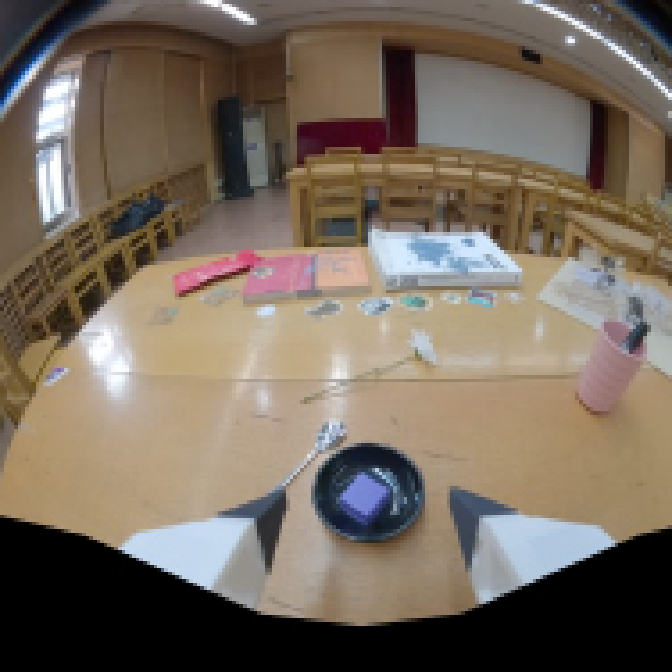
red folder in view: Yes
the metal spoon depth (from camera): 31.2 cm
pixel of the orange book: (341, 269)
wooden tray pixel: Not found
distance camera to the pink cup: 25.1 cm
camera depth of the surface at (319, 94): 428.4 cm
